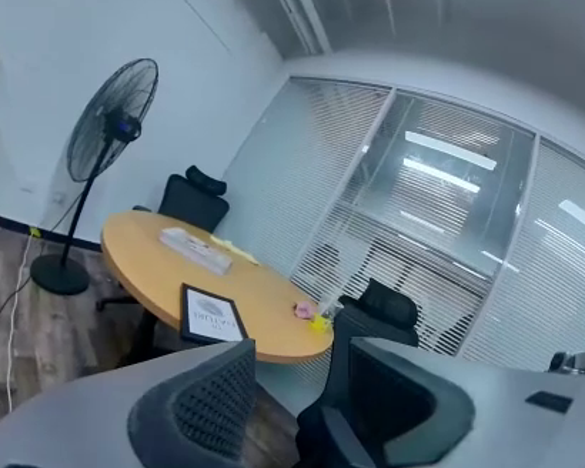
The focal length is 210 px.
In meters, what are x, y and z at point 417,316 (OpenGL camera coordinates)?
(0.622, -0.414, -0.942)

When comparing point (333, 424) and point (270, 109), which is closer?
point (333, 424)

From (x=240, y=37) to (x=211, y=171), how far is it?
1336 millimetres

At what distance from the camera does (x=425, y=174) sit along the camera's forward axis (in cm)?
119.2

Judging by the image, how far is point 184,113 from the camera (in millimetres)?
1559

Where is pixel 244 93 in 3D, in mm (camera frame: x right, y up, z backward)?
(-478, 1372, -1870)

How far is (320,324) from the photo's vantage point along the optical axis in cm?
73.8

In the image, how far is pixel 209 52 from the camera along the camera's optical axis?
4.833ft

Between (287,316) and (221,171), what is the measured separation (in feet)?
5.484

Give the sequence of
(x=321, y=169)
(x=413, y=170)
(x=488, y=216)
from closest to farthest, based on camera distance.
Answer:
(x=488, y=216)
(x=413, y=170)
(x=321, y=169)

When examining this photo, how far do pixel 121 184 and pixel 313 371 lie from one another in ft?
6.197

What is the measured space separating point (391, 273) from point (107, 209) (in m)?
2.060

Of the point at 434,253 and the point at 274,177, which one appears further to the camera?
the point at 274,177

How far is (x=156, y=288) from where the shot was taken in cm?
43.6

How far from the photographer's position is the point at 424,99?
51.02 inches

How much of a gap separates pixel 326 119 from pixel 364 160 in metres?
0.532

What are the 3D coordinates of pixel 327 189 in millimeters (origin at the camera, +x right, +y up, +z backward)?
(238, 310, -1443)

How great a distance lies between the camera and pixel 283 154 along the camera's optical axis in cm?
170.2

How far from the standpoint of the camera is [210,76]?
157.7cm

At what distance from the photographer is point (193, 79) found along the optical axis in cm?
149.1

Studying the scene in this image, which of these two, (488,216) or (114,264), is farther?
(488,216)

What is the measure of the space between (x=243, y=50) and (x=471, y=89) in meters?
2.007

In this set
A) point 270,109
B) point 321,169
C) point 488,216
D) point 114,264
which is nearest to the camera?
point 114,264
